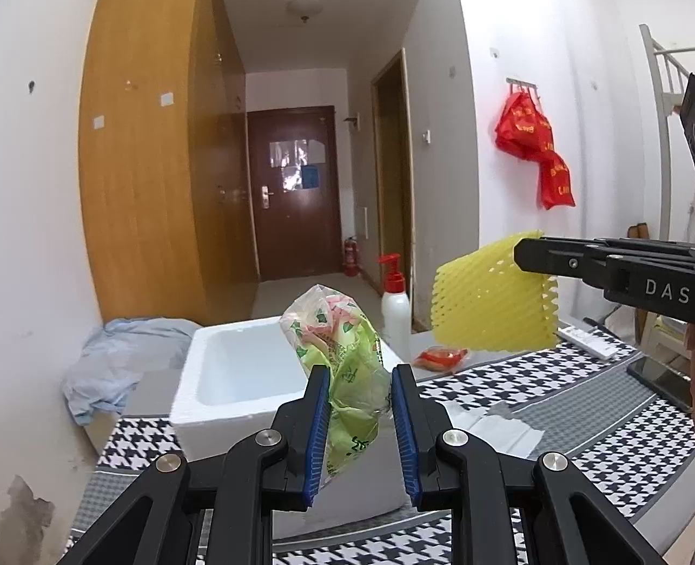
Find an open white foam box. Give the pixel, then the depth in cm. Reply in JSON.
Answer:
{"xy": [233, 377], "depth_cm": 34.6}

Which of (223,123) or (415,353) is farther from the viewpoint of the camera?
(223,123)

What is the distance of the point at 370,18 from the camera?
7.134 feet

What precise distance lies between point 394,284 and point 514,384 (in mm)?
245

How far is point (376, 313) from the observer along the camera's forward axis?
2.800 m

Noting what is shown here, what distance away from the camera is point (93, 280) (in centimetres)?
125.4

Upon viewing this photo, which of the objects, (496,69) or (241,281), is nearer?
(496,69)

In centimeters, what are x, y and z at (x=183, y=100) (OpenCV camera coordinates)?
(-70.7, -77.7, 114.4)

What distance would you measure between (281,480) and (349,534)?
10.39 inches

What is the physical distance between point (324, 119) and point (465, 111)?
2.629 metres

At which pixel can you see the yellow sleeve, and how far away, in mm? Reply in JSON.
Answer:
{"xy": [488, 303], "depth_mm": 194}

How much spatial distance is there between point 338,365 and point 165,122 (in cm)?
147.8

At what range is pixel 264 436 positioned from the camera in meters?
0.076

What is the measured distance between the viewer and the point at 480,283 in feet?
0.647

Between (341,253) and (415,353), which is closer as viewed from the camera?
(415,353)

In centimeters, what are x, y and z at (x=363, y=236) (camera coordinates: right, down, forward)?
(16.9, -49.5, 359.1)

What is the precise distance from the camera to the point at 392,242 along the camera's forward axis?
2.957 metres

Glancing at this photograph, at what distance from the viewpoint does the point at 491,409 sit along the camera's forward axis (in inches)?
14.73

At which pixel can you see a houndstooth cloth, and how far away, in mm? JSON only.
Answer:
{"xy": [547, 388], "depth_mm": 425}

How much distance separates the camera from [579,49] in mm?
1267
